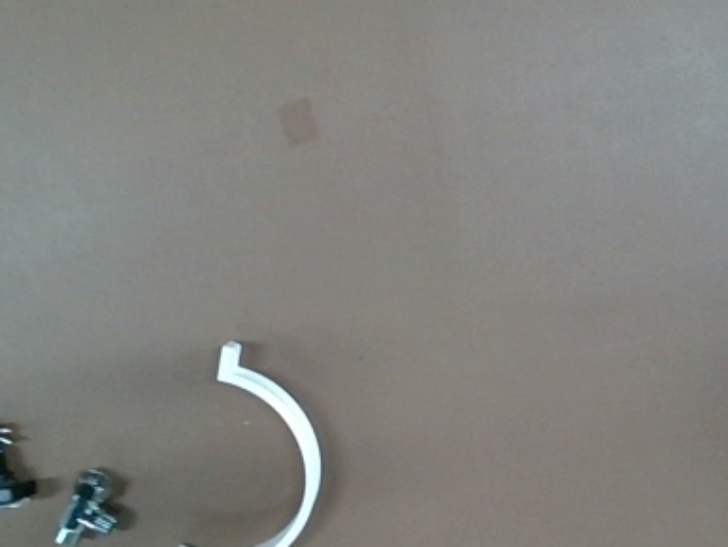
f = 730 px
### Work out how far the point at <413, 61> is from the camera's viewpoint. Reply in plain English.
Estimated at 521 mm.

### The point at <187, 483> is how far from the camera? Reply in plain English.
The depth is 565 mm.

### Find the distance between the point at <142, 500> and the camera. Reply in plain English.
It's about 569 mm away.

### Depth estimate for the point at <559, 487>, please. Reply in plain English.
The point at <559, 487> sits about 536 mm away.

